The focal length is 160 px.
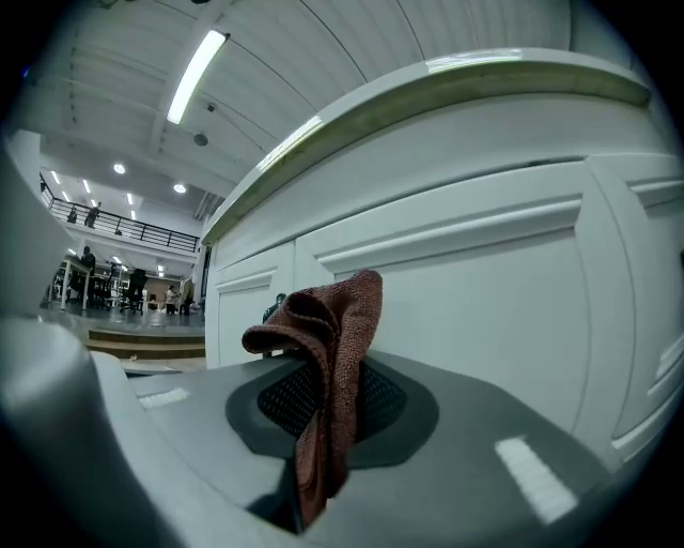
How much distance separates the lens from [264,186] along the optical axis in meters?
0.21

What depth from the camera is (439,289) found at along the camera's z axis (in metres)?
0.10

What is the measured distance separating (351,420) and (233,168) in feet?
11.37

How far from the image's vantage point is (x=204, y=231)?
0.35 m

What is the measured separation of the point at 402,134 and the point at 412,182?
2.47 inches

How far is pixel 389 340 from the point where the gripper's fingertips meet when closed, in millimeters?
42

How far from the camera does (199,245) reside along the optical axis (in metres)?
5.40

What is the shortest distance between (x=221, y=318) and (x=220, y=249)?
0.517ft

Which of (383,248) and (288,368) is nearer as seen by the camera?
(288,368)

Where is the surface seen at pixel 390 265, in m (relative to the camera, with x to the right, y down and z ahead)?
(0.037, -0.003, 0.120)

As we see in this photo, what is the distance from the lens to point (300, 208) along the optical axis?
0.18m

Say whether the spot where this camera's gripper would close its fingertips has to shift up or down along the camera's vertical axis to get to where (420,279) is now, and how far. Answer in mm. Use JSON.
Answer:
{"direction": "up", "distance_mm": 46}

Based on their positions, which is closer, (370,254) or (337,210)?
(370,254)

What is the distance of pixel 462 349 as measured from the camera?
83mm

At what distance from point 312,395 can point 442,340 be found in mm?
88

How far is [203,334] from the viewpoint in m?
1.81

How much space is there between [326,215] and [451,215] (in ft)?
0.36

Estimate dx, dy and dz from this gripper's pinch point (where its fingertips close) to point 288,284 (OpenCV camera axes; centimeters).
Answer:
(-5.3, -3.7, 6.9)

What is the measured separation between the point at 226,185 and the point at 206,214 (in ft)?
13.41

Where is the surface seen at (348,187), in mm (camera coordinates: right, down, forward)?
(7, -80, 149)

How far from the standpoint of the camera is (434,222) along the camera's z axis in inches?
3.99

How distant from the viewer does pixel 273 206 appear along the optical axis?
220 millimetres

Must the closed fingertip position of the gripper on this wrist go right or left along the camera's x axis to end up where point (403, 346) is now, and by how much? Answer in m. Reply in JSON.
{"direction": "right", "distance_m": 0.051}

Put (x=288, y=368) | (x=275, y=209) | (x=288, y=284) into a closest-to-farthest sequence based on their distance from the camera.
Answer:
1. (x=288, y=368)
2. (x=288, y=284)
3. (x=275, y=209)

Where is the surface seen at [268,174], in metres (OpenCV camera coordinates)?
(-0.102, -0.133, 0.196)

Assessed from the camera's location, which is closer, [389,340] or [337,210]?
[389,340]

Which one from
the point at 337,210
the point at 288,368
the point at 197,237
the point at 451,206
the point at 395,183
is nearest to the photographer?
the point at 288,368
